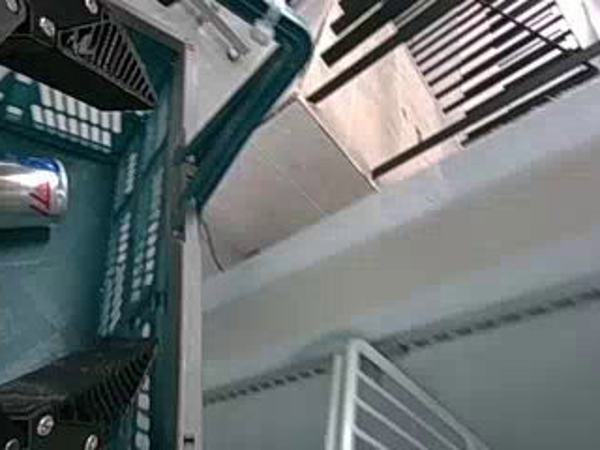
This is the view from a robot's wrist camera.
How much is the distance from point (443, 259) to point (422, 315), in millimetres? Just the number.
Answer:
49
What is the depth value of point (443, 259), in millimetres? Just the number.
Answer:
213
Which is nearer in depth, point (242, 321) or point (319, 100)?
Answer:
point (242, 321)
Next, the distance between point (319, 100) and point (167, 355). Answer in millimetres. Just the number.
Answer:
841
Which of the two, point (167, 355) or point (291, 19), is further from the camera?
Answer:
point (167, 355)
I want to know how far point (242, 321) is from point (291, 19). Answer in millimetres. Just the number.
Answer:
197
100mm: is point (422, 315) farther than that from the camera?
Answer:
Yes.
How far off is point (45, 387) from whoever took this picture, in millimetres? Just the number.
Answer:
122
